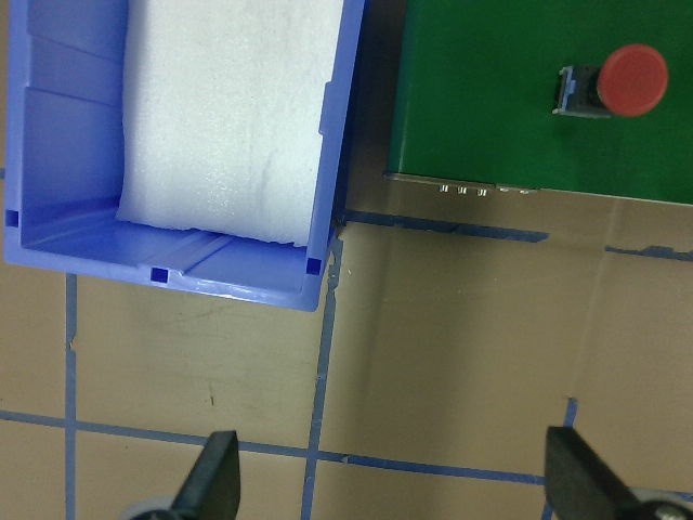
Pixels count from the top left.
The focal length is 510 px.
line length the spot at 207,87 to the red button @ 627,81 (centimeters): 30.1
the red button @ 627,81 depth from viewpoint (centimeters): 29.9
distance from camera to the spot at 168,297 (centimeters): 47.8
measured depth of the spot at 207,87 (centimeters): 40.5
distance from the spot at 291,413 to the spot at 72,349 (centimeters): 22.3
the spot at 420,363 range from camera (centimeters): 48.7
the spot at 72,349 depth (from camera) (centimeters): 49.3
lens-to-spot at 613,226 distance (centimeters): 45.3
